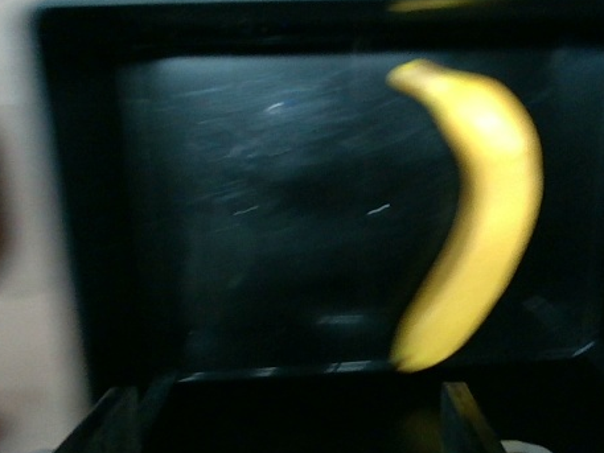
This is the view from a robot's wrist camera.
Q1. Which is more close to camera, the surface at (167, 338) or the box at (70, 210)?
A1. The box at (70, 210)

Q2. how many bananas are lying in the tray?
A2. just one

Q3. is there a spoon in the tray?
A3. no, there's no spoon in it.

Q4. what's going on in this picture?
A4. a slightly blurry view from above shows a yellow fruit lying in a dark tray, with gripper tips at the bottom edge.

